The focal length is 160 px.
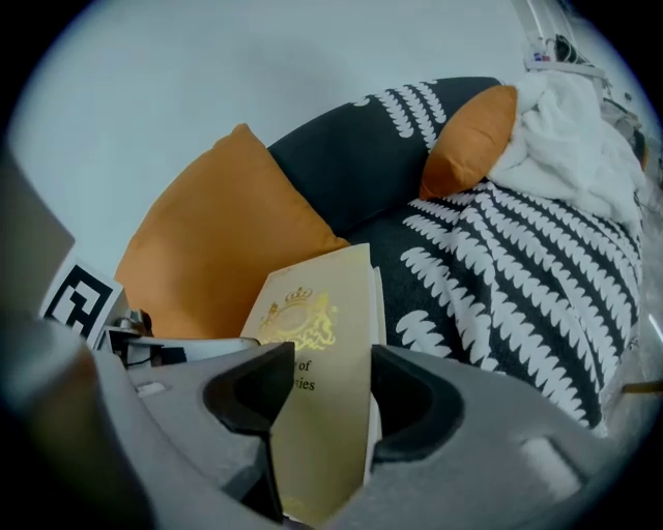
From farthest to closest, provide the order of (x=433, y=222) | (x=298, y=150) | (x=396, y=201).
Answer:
(x=396, y=201)
(x=298, y=150)
(x=433, y=222)

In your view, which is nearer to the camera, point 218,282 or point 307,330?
point 307,330

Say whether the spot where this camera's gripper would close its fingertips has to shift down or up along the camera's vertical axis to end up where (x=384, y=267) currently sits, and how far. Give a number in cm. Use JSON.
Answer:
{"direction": "up", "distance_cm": 5.3}

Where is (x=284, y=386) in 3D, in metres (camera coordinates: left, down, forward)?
(0.030, 0.072, 0.079)

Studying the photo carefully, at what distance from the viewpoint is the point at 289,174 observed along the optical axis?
320 mm

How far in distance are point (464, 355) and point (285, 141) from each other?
1.612 feet

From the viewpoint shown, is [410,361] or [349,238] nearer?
[410,361]

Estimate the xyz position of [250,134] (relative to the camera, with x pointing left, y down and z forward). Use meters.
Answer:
(0.171, -0.274, 0.239)

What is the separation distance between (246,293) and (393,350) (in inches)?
9.90

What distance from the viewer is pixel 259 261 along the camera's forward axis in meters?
0.25

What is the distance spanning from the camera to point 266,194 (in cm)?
24.3

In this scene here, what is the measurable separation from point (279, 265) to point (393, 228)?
0.801 ft

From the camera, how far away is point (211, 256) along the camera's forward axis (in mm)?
224

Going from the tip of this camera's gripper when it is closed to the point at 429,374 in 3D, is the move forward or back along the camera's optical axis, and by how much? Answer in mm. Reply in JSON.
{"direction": "back", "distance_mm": 58}

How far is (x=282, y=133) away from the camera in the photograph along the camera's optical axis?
31.9 centimetres

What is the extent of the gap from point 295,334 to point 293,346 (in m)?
0.02

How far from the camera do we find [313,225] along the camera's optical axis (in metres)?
0.29

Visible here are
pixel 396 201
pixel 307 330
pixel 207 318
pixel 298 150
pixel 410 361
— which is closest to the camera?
pixel 410 361

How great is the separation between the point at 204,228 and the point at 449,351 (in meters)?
0.38

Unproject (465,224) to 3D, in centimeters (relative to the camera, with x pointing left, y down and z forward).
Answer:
(-19.9, -6.6, 19.1)

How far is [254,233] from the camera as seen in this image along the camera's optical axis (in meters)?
0.24

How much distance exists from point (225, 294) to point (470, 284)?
357 mm

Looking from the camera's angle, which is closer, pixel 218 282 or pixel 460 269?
pixel 460 269

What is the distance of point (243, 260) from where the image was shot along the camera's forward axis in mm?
242

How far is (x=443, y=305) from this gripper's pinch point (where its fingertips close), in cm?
14.7

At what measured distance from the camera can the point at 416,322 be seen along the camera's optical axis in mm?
164

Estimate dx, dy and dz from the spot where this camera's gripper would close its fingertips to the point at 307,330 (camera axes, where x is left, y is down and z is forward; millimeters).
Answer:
(13, -6, 5)
